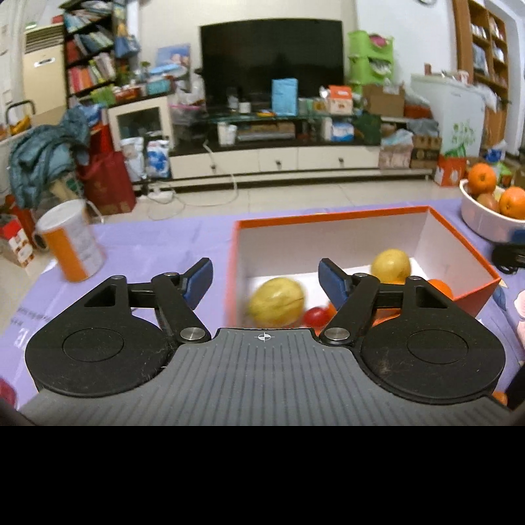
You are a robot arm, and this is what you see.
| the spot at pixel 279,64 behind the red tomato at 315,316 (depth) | 126 centimetres |
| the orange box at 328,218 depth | 31 centimetres |
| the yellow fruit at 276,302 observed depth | 25 centimetres |
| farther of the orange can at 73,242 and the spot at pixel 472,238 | The spot at pixel 472,238 |
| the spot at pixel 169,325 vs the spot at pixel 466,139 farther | The spot at pixel 466,139 |
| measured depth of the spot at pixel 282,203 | 142 centimetres |
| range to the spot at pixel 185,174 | 152 centimetres |
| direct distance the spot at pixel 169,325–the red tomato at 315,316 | 23 centimetres |
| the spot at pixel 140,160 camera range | 150 centimetres |
